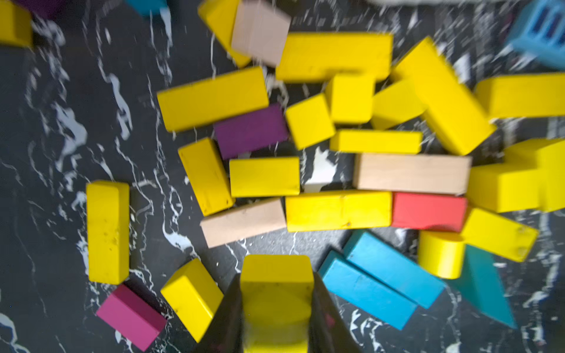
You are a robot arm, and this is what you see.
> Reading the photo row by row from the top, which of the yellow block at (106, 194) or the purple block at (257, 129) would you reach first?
the purple block
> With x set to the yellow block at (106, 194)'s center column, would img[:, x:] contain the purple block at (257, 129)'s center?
yes
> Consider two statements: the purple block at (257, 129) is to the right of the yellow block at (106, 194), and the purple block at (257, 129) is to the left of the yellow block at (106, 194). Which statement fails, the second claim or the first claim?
the second claim
